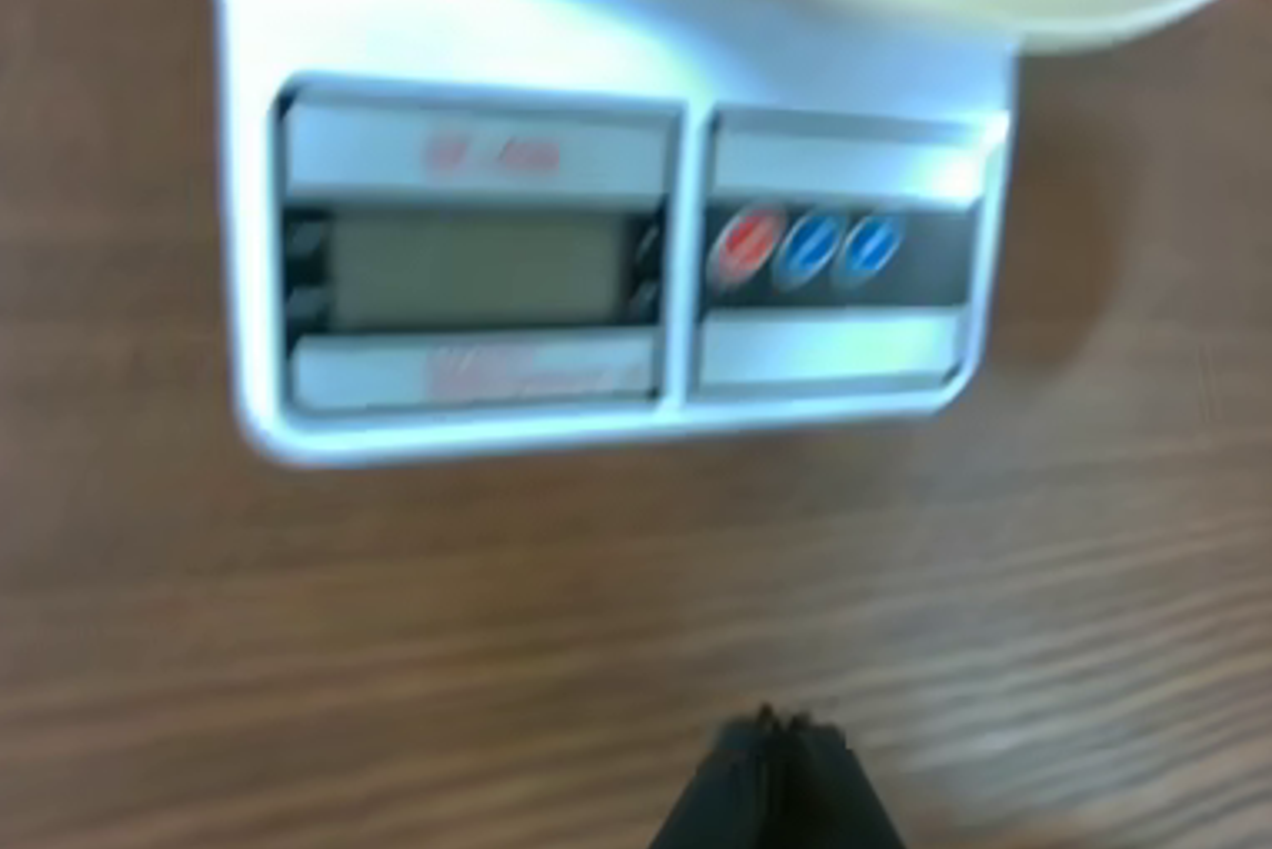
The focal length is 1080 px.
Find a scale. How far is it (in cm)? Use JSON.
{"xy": [617, 184], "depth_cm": 19.3}
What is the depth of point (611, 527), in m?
0.23
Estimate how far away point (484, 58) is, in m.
0.18
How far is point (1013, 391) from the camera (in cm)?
27.5
